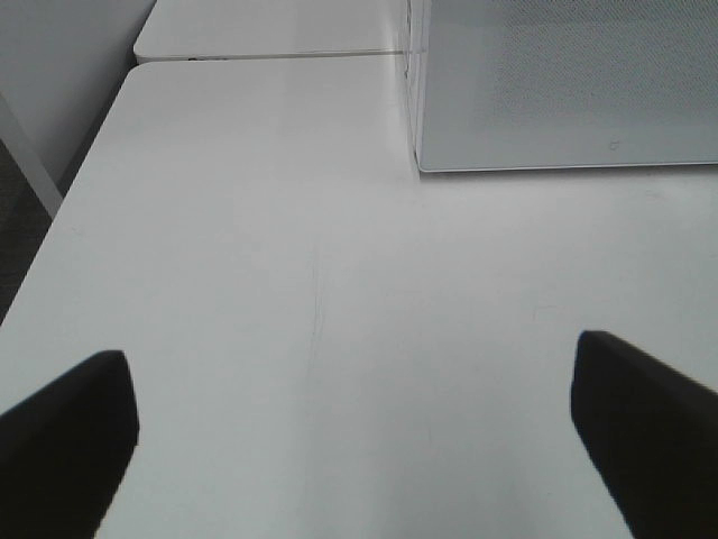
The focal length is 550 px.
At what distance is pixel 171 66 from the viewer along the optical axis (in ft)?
2.32

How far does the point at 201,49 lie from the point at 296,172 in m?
0.29

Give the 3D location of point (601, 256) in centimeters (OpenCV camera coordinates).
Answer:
(20.3, 1.0, 46.3)

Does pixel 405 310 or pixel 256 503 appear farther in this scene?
pixel 405 310

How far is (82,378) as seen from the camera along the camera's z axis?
0.10m

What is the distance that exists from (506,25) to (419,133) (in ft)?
0.40

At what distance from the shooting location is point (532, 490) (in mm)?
343

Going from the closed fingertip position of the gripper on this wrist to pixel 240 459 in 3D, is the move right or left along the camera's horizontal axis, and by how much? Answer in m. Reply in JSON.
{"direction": "left", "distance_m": 0.076}

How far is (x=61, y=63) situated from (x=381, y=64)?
14.46 inches

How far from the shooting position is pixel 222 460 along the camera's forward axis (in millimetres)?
364

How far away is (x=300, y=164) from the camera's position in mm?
565

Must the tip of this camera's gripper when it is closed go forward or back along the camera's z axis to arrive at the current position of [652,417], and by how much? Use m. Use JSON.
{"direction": "back", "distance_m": 0.027}

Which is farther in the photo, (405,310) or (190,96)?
(190,96)

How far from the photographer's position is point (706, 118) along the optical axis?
1.600 ft

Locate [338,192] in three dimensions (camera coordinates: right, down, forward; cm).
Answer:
(-1.8, -5.1, 53.4)

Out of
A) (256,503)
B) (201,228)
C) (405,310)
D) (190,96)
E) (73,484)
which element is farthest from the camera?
(190,96)

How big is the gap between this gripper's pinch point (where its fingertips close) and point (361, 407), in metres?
0.28

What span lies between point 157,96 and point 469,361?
0.49 metres

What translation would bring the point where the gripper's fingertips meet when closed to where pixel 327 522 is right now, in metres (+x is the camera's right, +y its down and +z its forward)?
(-0.018, 0.135, 0.215)

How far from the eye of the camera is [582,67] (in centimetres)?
44.7

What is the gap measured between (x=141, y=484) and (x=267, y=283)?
172mm

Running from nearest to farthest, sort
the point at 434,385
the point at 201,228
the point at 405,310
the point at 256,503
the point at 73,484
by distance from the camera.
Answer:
1. the point at 73,484
2. the point at 256,503
3. the point at 434,385
4. the point at 405,310
5. the point at 201,228

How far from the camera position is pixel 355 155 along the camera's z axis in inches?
22.47

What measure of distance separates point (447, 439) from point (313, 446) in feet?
0.29

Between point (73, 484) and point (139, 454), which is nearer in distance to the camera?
point (73, 484)

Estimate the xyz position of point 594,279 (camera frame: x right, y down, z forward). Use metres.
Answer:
(0.191, 0.027, 0.449)

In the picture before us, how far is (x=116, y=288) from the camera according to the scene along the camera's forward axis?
1.533ft
